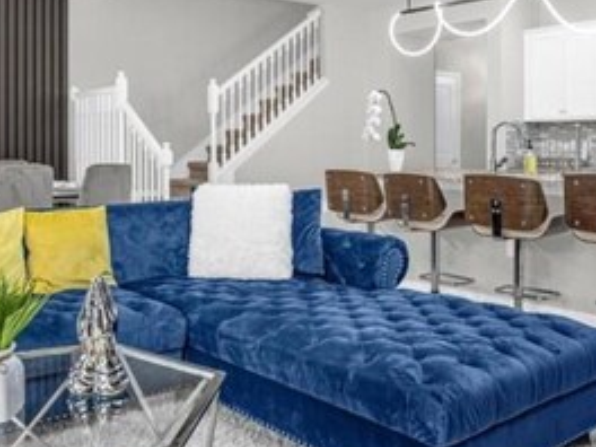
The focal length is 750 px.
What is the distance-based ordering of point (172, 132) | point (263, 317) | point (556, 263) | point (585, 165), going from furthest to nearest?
point (172, 132) → point (585, 165) → point (556, 263) → point (263, 317)

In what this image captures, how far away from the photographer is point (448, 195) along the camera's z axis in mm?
5640

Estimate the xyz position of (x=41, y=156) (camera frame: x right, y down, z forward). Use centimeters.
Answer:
(-276, -72, 796)

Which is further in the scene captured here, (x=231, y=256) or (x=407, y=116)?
(x=407, y=116)

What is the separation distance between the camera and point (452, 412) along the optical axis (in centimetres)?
221

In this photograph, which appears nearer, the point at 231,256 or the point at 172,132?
the point at 231,256

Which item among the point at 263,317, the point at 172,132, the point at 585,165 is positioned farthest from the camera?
the point at 172,132

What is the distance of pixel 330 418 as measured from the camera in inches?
101

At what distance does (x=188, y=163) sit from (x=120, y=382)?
6624 mm

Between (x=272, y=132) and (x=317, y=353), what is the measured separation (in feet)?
19.5

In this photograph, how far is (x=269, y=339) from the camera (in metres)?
2.79

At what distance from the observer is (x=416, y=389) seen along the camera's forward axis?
2.25 m

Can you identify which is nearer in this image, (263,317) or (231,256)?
(263,317)

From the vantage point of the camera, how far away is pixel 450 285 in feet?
17.9

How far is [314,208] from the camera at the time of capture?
4.02 m

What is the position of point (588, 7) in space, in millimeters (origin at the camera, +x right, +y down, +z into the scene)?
(2949, -2208, 7632)

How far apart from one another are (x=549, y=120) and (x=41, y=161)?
5305mm

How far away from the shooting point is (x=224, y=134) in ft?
27.9

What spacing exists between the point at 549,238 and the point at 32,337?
10.9ft

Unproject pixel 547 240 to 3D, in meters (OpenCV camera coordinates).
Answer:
(1.60, 0.10, 4.94)

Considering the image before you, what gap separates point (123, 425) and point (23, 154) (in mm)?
6580

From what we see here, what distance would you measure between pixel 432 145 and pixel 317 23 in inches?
86.0

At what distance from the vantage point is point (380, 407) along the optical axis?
232 cm
